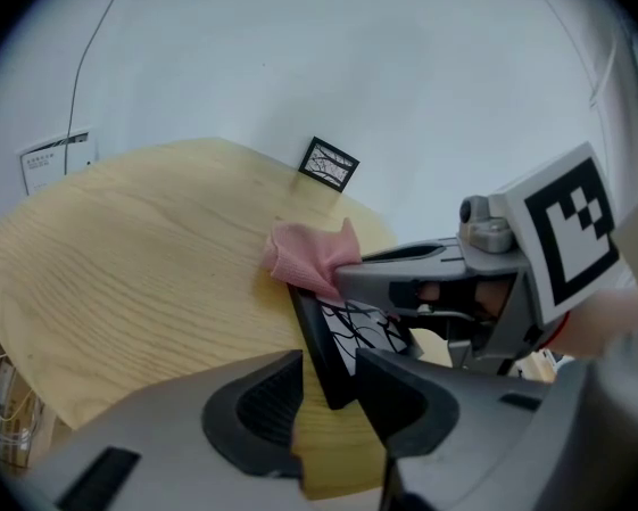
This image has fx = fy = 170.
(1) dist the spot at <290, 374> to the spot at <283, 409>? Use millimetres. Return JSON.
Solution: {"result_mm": 18}
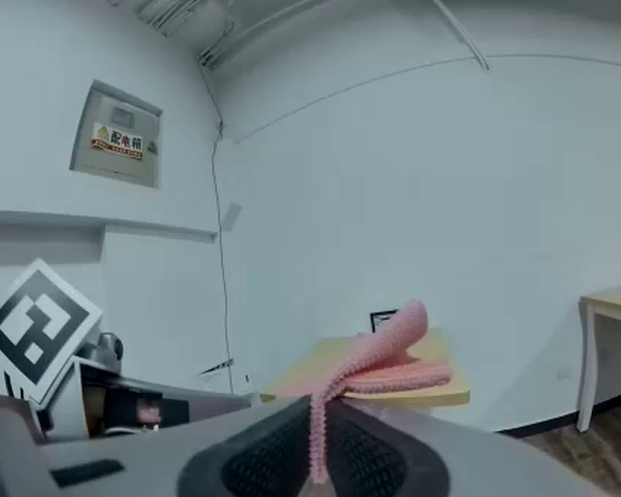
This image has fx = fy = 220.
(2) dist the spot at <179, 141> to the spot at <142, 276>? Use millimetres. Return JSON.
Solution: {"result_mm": 879}
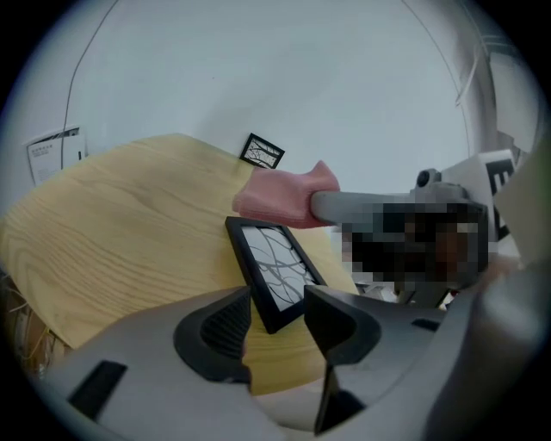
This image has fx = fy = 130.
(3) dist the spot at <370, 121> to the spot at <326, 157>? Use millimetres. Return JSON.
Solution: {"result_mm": 271}
